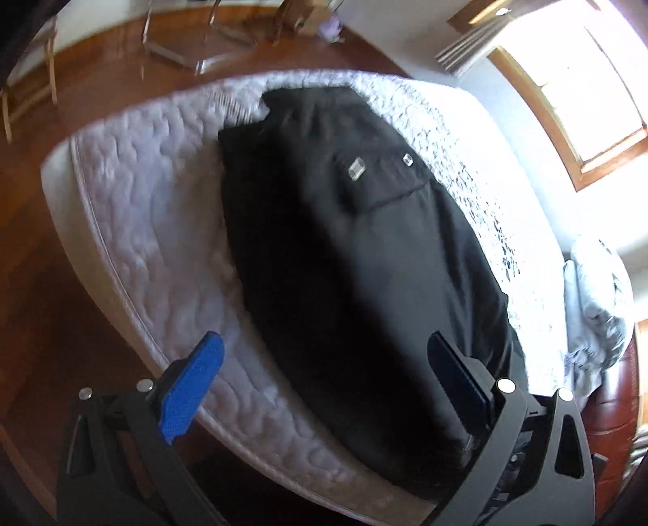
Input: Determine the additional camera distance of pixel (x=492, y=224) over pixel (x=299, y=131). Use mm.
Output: about 304 mm
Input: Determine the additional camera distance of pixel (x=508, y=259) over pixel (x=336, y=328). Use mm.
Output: about 317 mm
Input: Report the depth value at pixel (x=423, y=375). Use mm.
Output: about 180 mm
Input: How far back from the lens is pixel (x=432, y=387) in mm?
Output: about 180 mm
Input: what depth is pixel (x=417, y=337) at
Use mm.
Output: about 187 mm
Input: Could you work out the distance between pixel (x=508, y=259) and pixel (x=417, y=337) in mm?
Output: about 500 mm
